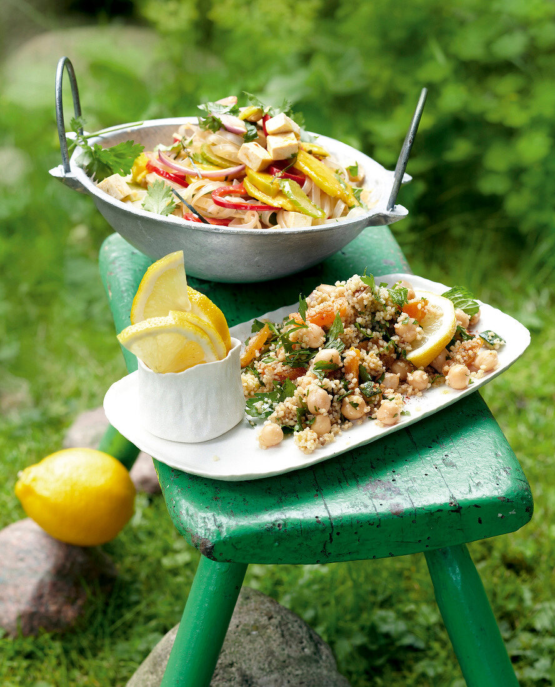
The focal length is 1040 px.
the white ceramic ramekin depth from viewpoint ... 67 cm
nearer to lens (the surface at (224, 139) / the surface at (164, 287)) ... the surface at (164, 287)
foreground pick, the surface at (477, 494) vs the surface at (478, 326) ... the surface at (477, 494)
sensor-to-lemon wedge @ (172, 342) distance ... 66 cm
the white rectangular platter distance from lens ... 68 cm
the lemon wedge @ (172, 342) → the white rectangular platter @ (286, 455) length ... 10 cm
